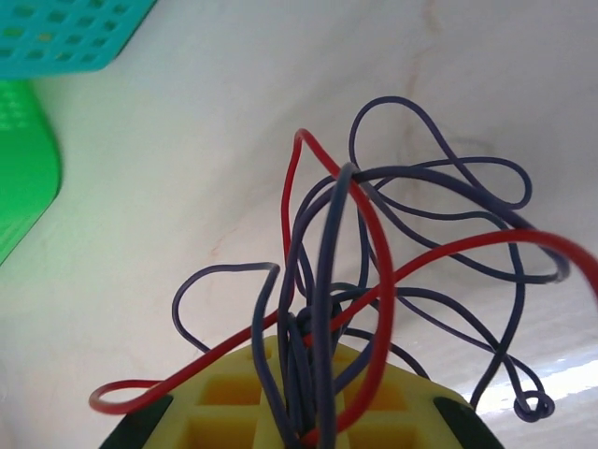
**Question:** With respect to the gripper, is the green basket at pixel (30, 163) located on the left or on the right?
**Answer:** Left.

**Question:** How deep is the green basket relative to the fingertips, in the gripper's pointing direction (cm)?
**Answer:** Around 14.0 centimetres.

